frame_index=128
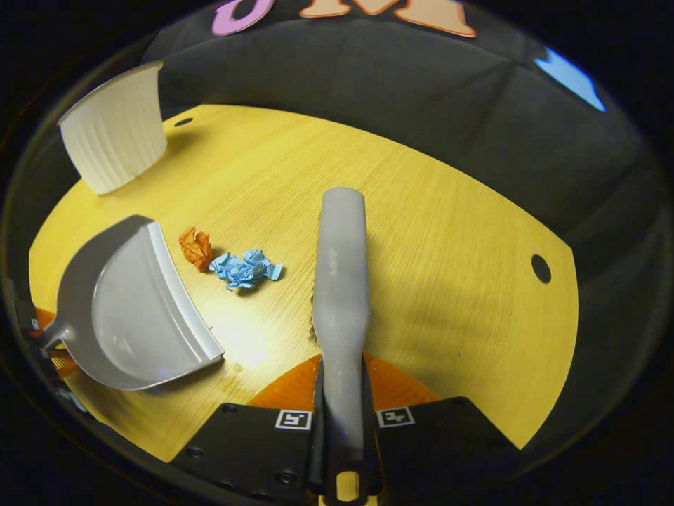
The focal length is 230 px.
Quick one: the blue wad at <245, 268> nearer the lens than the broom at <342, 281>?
No.
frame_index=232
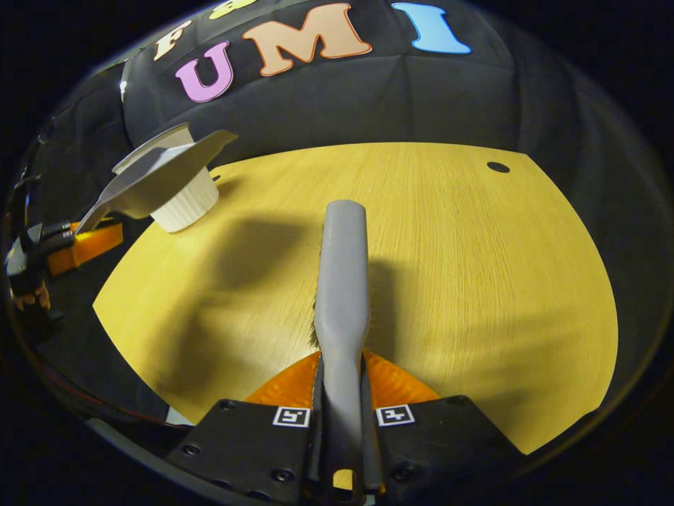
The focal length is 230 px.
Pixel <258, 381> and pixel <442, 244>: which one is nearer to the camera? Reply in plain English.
It looks like pixel <258, 381> is nearer.
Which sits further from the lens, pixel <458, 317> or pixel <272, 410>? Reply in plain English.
Pixel <458, 317> is further away.
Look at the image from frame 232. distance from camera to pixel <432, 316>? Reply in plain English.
That's 17.7 centimetres.
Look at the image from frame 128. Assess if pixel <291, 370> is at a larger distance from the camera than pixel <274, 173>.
No.
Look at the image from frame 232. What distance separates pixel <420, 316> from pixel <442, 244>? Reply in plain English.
Estimated: 10.1 centimetres.
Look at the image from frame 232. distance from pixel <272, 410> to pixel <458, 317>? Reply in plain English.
Around 17.0 centimetres, point to point.
